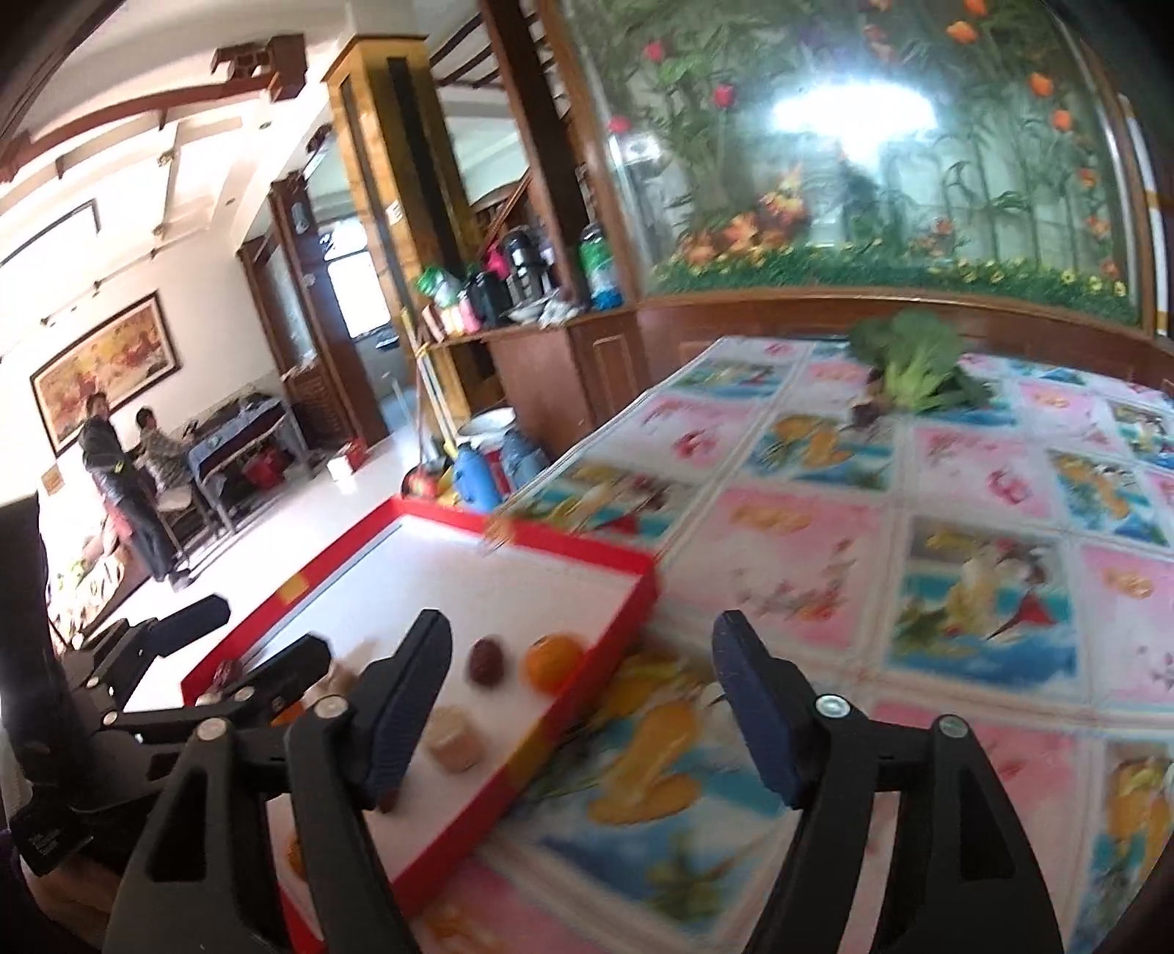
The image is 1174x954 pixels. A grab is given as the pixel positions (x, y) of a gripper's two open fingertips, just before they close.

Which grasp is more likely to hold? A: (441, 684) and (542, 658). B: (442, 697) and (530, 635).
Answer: B

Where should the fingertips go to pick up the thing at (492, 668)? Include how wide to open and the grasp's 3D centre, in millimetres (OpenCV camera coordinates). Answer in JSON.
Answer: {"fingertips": [[483, 706], [497, 636]], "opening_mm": 45, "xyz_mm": [-46, 86, 212]}

